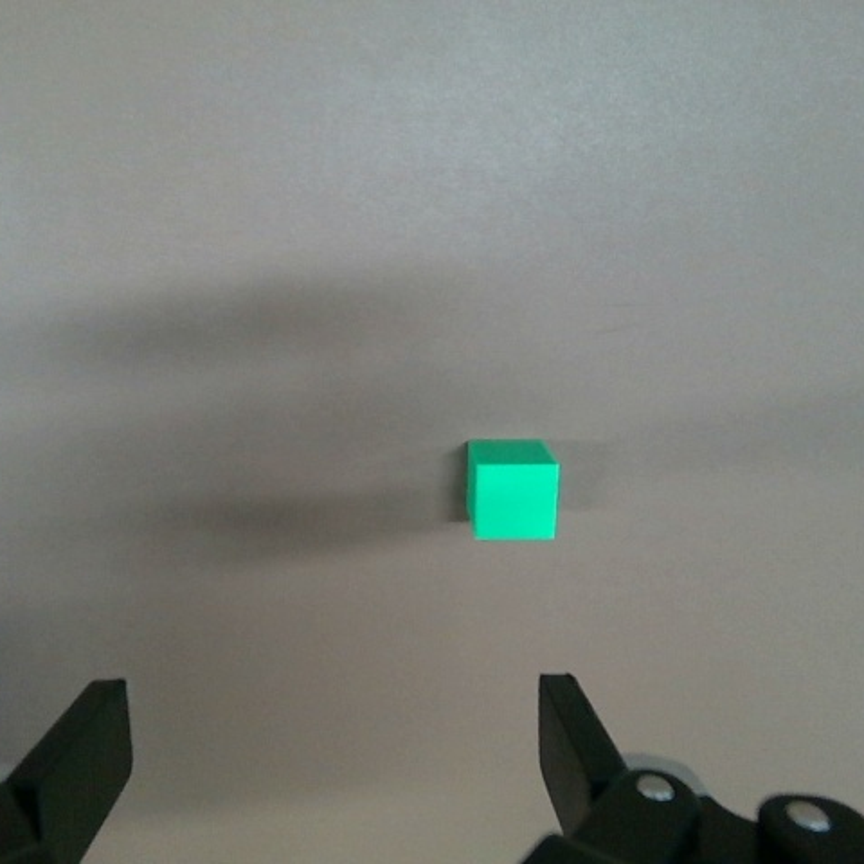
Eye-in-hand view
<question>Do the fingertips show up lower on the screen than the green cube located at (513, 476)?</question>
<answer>yes</answer>
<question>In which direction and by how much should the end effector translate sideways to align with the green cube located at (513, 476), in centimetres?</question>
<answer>6.9 centimetres right</answer>
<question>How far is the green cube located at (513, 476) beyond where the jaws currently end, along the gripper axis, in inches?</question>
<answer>approximately 5.3 inches</answer>
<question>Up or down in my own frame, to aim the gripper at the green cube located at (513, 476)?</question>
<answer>up</answer>
